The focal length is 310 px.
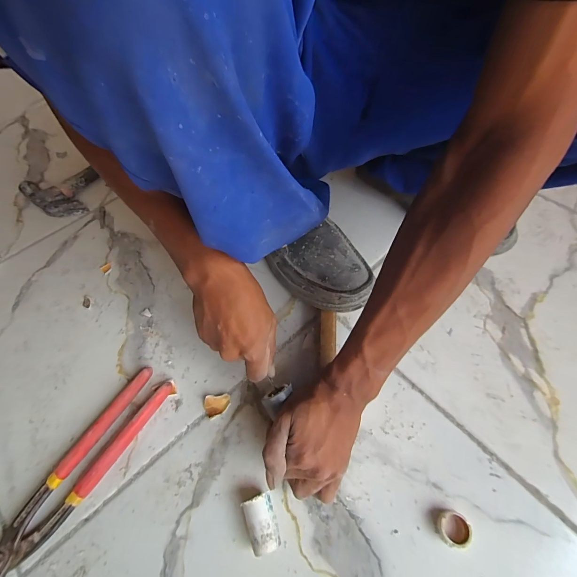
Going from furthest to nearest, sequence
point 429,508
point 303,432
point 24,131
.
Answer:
point 24,131
point 429,508
point 303,432

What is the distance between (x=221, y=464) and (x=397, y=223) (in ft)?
1.330

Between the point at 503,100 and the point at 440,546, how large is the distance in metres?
0.358

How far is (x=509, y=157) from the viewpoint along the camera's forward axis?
0.602 feet

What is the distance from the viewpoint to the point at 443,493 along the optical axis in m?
0.305

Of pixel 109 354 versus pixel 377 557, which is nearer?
pixel 377 557

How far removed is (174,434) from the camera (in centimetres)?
34.5

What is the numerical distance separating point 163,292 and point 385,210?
36.2 cm

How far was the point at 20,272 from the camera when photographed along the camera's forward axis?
463 mm

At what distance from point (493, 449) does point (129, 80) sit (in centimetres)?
41.7

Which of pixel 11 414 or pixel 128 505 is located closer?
pixel 128 505

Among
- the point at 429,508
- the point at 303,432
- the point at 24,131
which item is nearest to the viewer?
the point at 303,432

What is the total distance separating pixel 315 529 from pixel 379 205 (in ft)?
1.437

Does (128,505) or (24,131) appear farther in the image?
(24,131)

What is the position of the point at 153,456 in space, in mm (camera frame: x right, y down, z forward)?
(-145, 180, 335)

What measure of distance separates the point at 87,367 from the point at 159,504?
0.603 feet

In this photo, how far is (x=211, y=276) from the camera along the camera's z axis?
27.8 cm

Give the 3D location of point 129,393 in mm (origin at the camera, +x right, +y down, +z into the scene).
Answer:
(-181, 119, 354)

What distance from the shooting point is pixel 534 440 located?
32.7 centimetres

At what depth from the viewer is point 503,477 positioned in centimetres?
31.0

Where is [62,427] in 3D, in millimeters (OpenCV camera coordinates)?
(-254, 157, 351)

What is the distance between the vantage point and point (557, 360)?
0.368 meters

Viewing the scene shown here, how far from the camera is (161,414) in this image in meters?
0.355
